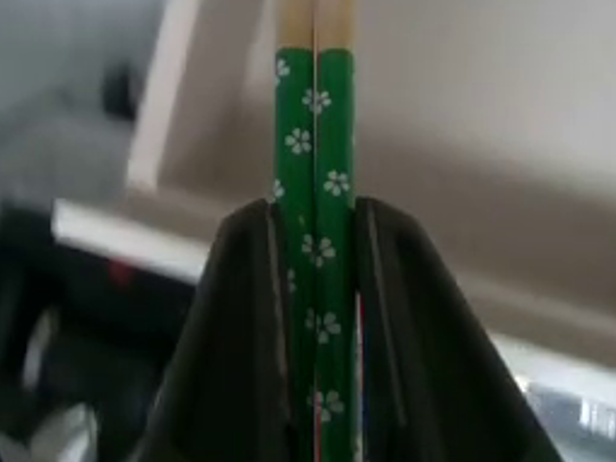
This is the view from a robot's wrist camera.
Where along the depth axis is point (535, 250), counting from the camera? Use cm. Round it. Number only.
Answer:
58
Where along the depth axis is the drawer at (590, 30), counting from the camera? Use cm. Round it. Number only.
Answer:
54
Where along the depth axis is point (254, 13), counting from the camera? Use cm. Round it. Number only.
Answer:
53
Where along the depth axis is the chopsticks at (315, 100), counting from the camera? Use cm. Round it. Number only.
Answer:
14
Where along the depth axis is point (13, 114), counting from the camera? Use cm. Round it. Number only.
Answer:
99
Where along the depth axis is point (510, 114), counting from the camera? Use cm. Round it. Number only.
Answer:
56
